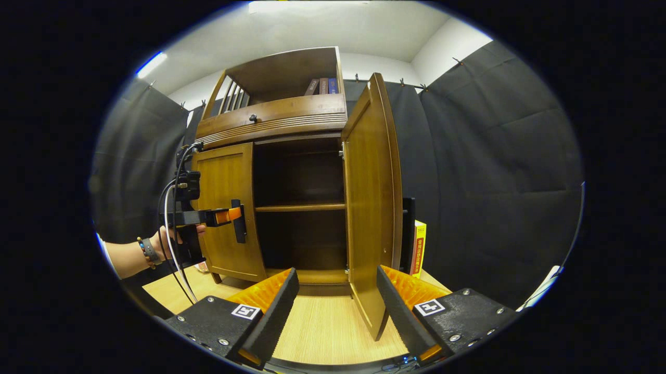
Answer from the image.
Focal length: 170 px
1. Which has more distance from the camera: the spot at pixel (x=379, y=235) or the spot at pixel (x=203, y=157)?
the spot at pixel (x=203, y=157)
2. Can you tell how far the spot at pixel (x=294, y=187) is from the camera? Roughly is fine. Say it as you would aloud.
thirty-one inches
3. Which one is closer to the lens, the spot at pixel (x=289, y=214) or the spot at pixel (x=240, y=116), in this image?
the spot at pixel (x=240, y=116)
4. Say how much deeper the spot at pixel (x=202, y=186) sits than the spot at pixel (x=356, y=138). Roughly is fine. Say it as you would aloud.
six inches
